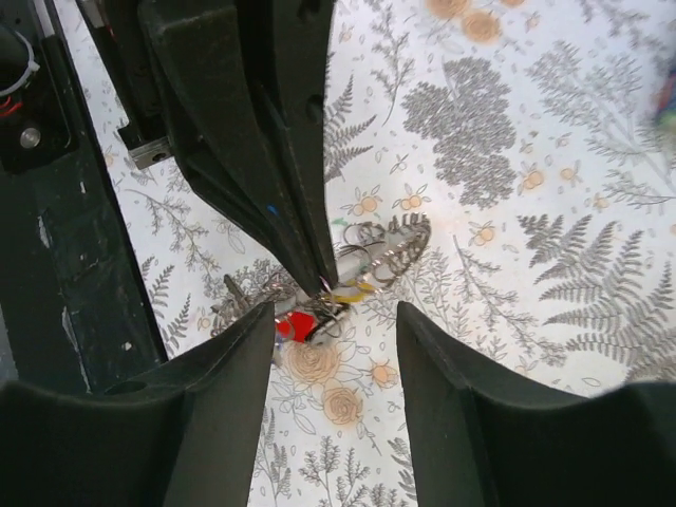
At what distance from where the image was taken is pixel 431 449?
9.3 cm

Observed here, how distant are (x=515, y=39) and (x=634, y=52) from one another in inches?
3.66

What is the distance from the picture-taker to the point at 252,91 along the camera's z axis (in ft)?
0.442

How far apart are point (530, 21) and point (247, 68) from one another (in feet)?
1.061

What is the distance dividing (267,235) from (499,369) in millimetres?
119

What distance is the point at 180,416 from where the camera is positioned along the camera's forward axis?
0.062 meters

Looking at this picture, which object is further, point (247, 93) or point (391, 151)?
point (391, 151)

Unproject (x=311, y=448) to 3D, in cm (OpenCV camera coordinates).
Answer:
(-2.0, 14.1, 30.7)

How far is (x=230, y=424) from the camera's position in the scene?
0.090 metres

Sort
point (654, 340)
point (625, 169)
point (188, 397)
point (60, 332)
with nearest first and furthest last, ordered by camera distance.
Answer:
point (188, 397) < point (654, 340) < point (625, 169) < point (60, 332)

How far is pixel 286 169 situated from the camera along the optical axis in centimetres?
15.2

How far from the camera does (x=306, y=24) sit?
0.119 metres

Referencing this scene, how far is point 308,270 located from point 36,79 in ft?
1.255

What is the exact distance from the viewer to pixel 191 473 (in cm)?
6.8

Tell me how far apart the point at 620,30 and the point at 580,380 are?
0.285 meters

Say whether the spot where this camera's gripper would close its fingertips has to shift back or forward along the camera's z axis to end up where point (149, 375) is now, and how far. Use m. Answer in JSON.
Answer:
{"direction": "back", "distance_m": 0.066}

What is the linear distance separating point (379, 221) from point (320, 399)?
0.145 meters

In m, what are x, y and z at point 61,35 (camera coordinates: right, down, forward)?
(-0.269, -0.217, 0.400)

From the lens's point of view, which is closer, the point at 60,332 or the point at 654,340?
the point at 654,340

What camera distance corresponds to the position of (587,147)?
0.324 meters

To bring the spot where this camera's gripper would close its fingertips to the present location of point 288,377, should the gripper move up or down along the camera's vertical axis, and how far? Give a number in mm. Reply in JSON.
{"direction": "down", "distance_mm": 72}

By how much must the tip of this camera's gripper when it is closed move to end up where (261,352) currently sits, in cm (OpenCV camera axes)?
(-2.1, 0.9, -2.7)

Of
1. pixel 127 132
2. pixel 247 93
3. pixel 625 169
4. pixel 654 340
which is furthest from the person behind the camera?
pixel 625 169

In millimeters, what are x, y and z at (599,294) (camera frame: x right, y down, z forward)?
(193, 27, 304)

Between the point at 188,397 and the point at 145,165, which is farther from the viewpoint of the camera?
the point at 145,165

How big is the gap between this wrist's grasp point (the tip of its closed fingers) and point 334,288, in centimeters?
3.9

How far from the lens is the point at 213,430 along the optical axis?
0.079m
